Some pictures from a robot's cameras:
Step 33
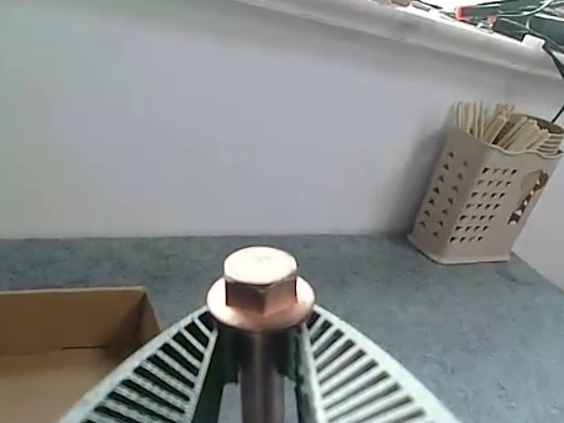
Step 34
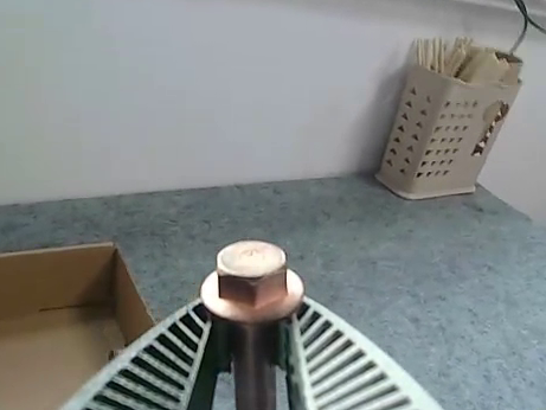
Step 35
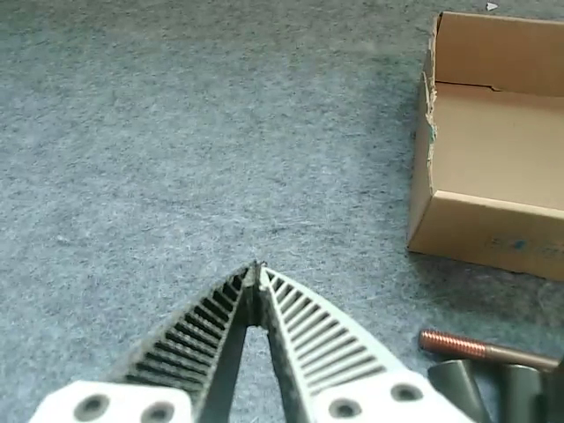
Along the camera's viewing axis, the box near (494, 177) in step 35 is 240 mm out.
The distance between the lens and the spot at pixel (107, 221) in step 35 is 240 mm.
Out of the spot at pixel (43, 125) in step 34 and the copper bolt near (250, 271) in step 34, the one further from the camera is the spot at pixel (43, 125) in step 34.
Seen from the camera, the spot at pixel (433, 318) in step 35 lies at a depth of 195 mm.
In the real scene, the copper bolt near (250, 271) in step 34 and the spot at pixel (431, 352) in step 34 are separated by 363 mm, point to point.
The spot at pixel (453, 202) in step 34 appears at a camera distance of 705 mm.
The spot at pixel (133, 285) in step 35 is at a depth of 214 mm.
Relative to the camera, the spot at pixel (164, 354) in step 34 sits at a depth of 101 mm.
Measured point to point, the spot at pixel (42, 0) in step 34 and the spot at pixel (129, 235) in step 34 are 201 mm apart.
